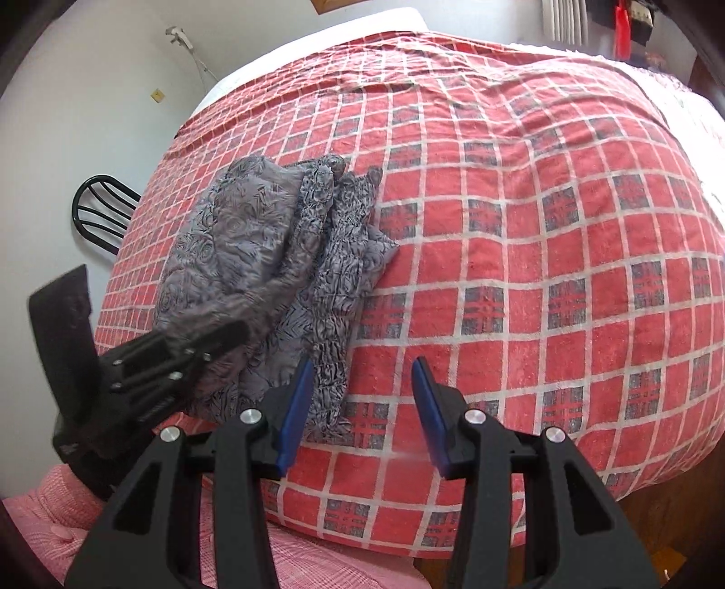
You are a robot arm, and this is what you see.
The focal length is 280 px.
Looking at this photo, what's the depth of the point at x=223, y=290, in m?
0.214 m.
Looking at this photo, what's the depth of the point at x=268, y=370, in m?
Maybe 0.221 m.
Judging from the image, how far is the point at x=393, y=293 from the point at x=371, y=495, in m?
My estimate is 0.188 m.
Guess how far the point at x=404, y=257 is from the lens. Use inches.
I'd say 10.5 in.
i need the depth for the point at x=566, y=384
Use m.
The point at x=566, y=384 sits about 0.190 m away.
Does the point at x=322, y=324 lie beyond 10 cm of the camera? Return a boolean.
true
